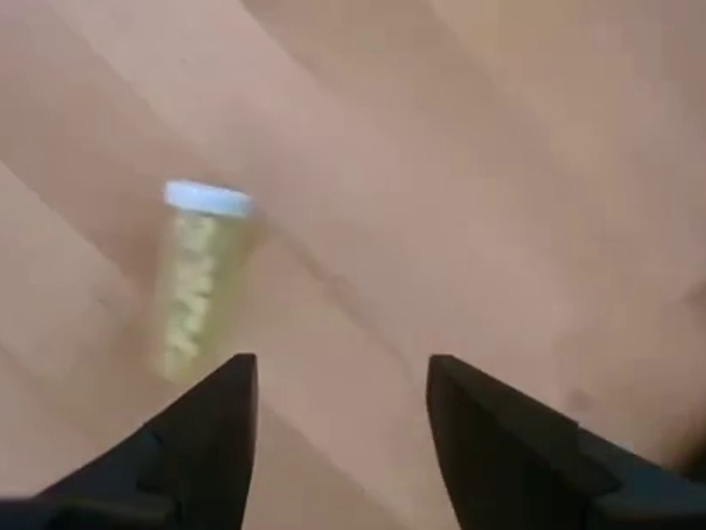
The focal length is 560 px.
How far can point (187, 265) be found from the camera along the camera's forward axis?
0.638 feet

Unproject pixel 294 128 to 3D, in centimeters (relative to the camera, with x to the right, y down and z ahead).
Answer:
(-2.1, -4.8, 19.8)

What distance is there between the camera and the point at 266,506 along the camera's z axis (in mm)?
212

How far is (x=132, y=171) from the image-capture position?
0.187 m

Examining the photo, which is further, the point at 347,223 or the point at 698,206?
the point at 698,206

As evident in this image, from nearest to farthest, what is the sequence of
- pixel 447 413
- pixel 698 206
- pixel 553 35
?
pixel 447 413 → pixel 553 35 → pixel 698 206

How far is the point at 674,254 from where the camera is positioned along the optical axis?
239 mm

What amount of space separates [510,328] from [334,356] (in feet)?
0.233

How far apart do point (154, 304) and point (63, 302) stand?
3.1cm

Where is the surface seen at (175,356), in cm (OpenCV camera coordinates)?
(-6.4, 3.3, 19.7)

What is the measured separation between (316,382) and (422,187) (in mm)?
83

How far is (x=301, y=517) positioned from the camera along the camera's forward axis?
0.706 feet

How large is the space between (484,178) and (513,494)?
157 millimetres

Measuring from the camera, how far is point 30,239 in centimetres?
18.1

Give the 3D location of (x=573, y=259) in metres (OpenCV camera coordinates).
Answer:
(0.086, -0.002, 0.229)

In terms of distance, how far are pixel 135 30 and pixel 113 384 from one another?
0.401ft

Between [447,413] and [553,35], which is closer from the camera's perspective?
[447,413]

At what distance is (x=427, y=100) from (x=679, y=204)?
0.113 meters

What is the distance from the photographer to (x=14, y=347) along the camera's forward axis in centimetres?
18.4

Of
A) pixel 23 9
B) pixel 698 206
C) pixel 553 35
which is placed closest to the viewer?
pixel 23 9

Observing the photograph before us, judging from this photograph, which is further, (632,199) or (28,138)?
(632,199)

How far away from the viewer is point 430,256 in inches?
8.46

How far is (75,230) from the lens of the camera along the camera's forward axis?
0.184 meters
